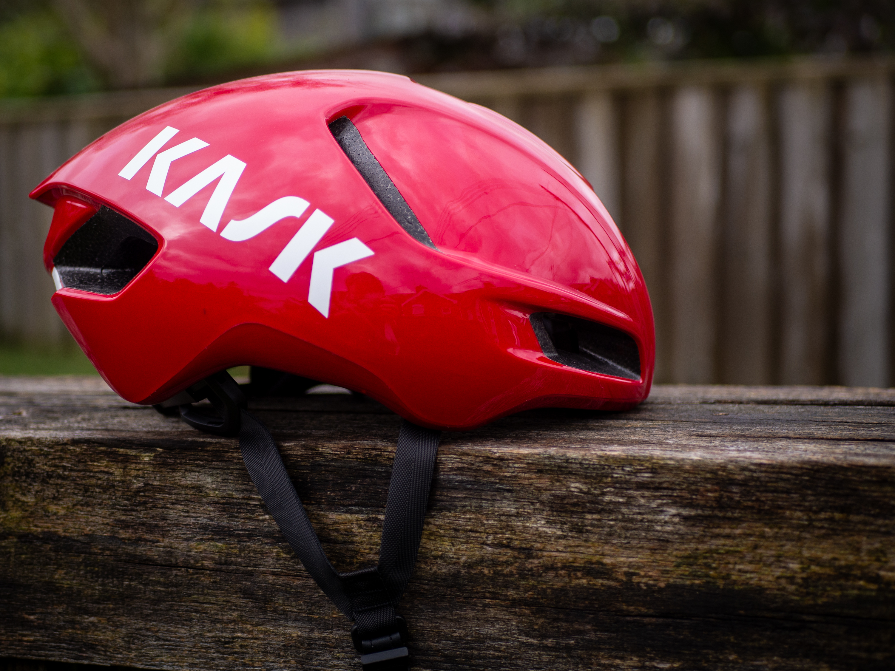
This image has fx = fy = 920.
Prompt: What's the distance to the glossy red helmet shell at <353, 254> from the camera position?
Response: 39.5 cm from the camera.

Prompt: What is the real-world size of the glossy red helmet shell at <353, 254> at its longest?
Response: Best guess, 28.0 cm.

